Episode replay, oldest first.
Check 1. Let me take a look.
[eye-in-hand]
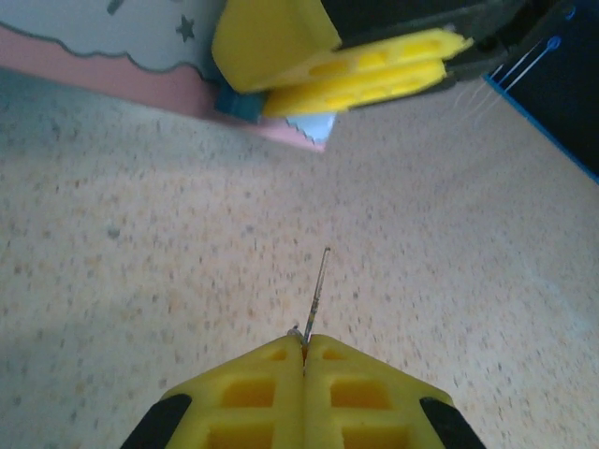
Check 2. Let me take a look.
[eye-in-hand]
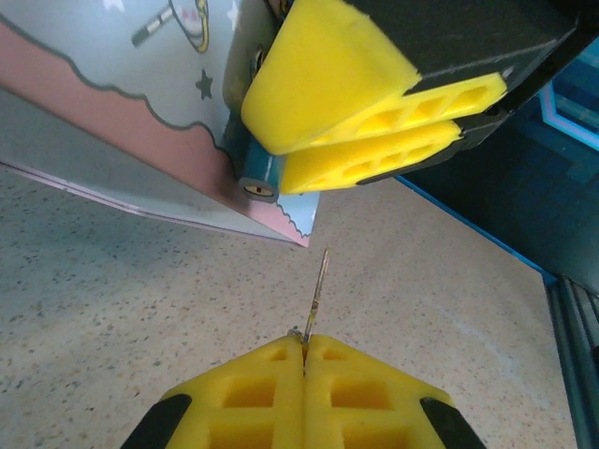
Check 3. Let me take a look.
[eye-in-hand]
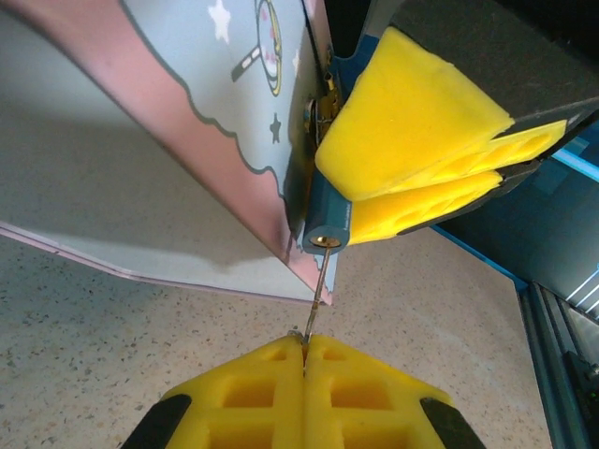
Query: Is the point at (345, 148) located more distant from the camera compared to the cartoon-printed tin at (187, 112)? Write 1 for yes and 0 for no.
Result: 1
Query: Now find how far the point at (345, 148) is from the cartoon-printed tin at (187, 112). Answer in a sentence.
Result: distance from the cartoon-printed tin at (187, 112) to the point at (345, 148) is roughly 40mm
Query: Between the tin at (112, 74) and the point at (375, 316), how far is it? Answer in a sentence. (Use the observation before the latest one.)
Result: Between the point at (375, 316) and the tin at (112, 74), the distance is 298mm.
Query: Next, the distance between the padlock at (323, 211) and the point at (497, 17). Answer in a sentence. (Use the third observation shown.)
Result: The actual distance between the padlock at (323, 211) and the point at (497, 17) is close to 66mm.
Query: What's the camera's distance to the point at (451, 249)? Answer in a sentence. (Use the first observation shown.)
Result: The photo places the point at (451, 249) at a depth of 288mm.
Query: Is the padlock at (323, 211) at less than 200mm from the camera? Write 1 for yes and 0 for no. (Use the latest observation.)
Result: 1
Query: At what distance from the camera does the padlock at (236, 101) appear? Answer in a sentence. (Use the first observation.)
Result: The depth of the padlock at (236, 101) is 111mm.
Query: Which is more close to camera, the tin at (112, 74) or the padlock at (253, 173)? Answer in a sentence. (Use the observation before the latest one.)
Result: In the comparison between the tin at (112, 74) and the padlock at (253, 173), the closer to the camera is the tin.
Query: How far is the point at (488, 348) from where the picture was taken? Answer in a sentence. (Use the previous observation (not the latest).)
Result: Looking through the camera, the point at (488, 348) is about 358mm away.
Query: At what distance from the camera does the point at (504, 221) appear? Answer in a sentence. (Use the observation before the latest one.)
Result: Looking through the camera, the point at (504, 221) is about 662mm away.
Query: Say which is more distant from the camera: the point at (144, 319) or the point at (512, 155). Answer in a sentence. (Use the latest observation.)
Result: Given the point at (144, 319) and the point at (512, 155), the farther one from the lens is the point at (144, 319).
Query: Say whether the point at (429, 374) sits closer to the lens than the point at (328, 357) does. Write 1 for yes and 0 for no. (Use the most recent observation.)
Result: 0
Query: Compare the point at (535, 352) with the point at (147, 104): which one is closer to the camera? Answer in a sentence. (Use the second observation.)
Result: Comparing how far the point at (535, 352) and the point at (147, 104) are from the camera, the nearer is the point at (147, 104).
